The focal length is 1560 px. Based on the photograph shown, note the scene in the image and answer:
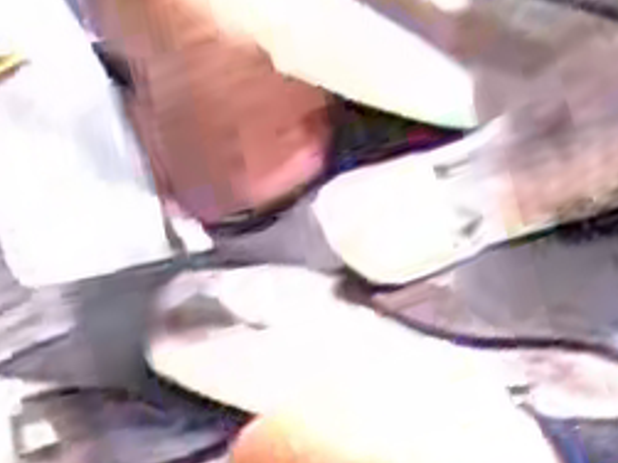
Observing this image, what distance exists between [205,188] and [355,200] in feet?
0.263

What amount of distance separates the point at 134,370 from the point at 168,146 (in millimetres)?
126

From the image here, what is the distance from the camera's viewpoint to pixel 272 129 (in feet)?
2.674

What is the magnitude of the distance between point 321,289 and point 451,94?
401mm

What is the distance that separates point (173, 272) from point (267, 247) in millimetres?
56

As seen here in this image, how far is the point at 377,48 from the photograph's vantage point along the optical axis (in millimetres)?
1114

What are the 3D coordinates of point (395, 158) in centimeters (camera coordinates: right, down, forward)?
(4.5, -3.8, 81.9)

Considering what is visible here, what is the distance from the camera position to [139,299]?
2.607ft

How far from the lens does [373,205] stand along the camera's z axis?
81.7 cm

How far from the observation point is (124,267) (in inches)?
33.21

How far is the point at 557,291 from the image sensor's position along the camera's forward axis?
80.1 cm

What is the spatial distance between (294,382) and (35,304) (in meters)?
0.144

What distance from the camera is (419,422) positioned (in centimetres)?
74.9

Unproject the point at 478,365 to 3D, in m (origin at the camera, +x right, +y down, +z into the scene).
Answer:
(0.083, 0.065, 0.760)

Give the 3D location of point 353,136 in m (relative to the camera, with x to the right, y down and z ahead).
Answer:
(0.024, -0.050, 0.836)

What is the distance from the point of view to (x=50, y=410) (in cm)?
76.3

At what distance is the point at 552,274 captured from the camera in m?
0.804

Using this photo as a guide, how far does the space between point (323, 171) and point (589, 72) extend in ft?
0.495
